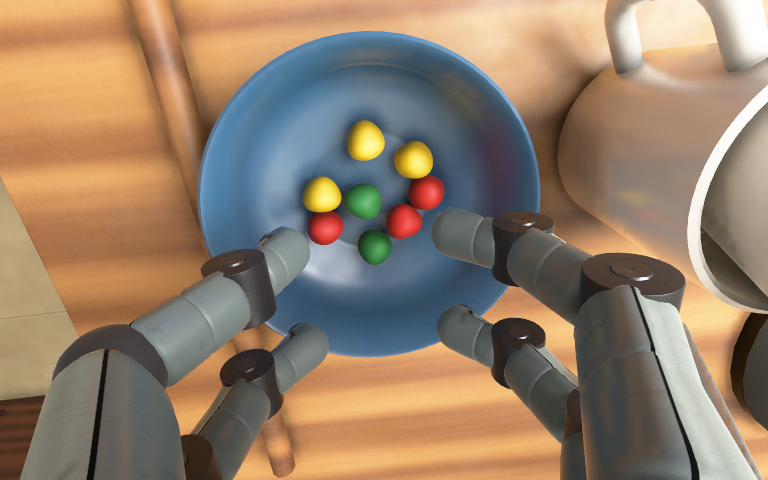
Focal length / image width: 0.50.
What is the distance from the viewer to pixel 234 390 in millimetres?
111

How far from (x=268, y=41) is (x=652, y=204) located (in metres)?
0.17

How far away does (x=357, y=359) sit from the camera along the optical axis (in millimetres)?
253

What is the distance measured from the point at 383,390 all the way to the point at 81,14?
25.5cm

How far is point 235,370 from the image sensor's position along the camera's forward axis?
4.69 inches

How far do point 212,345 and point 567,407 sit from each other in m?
0.08

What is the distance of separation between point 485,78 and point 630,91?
0.06 m

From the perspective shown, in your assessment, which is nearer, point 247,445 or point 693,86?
point 247,445

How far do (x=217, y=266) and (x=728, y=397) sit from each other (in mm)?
363

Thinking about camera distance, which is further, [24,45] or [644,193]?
[24,45]

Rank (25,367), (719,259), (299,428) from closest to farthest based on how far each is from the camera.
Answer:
(719,259)
(299,428)
(25,367)

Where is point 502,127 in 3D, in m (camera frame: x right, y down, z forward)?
(0.048, -0.046, 0.161)

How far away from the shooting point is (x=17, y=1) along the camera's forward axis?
0.553ft

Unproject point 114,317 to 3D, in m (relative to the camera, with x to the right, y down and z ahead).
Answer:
(-0.157, 0.045, 0.231)

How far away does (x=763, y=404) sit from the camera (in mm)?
274

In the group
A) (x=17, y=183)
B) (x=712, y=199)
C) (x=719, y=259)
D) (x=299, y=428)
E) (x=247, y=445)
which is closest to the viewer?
(x=247, y=445)

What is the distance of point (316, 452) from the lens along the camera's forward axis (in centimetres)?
28.3

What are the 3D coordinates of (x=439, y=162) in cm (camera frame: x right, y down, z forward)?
(2.8, -3.8, 19.7)

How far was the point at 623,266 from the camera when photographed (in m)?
0.08

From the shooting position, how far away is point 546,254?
0.09 metres

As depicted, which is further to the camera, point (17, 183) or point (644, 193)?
point (17, 183)

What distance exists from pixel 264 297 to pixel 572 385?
0.268 ft

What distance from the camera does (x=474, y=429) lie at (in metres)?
0.28
